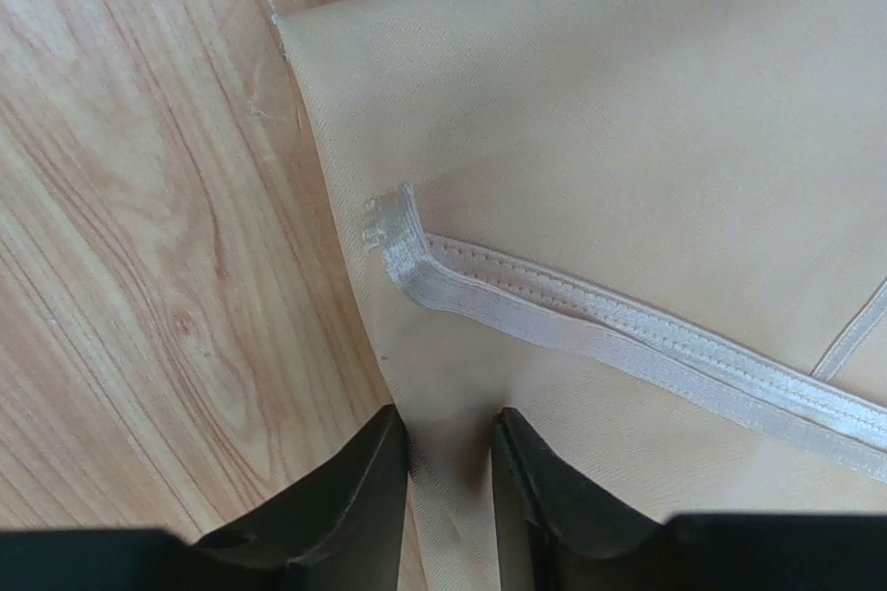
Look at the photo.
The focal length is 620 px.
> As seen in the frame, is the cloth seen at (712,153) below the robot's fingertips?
no
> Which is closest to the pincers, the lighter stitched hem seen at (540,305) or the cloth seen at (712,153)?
the lighter stitched hem
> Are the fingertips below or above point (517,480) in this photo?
above
